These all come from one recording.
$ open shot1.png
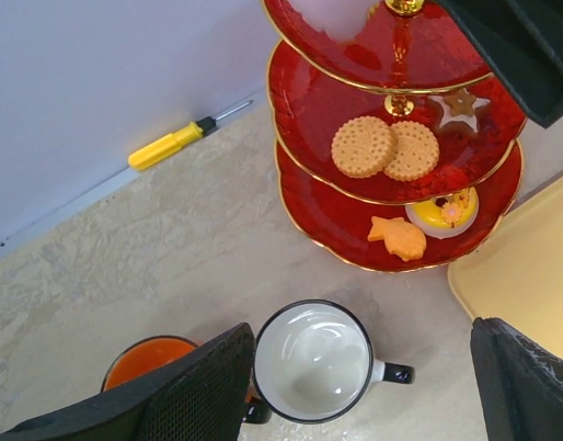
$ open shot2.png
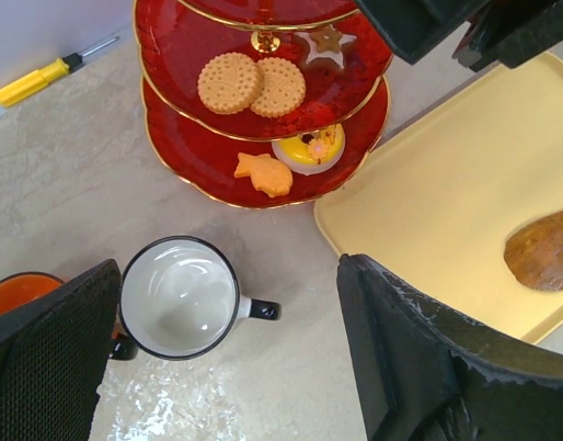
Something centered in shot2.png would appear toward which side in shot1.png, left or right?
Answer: right
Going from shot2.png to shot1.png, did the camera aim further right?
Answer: no
